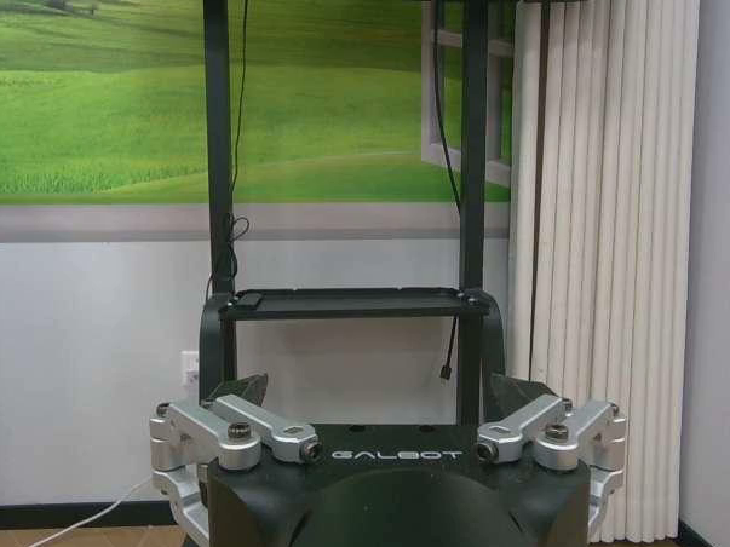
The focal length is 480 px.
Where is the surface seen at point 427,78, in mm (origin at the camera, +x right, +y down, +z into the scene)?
(141, -437, 1057)

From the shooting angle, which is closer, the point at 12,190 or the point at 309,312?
the point at 309,312

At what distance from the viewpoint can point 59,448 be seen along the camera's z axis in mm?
1096

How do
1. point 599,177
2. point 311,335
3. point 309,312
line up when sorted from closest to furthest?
1. point 309,312
2. point 599,177
3. point 311,335

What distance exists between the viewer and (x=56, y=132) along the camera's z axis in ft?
3.336

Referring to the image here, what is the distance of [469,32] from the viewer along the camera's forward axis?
37.26 inches

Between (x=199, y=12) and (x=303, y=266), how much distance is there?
59.3 cm

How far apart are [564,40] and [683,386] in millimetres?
791

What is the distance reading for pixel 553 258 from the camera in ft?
3.237

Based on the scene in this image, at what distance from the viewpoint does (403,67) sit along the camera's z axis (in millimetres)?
1050

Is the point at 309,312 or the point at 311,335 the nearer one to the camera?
the point at 309,312

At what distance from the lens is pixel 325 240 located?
108.4 cm

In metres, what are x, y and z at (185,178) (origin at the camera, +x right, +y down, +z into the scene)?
(-0.398, -0.212, 1.047)

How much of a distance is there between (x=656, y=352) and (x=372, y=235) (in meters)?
0.665

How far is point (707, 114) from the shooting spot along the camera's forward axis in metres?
0.978

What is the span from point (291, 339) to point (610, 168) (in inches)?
30.75

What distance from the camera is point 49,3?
0.986 meters

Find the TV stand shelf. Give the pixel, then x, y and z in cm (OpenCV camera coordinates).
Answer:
(352, 304), at (-2.2, 5.7, 87.0)
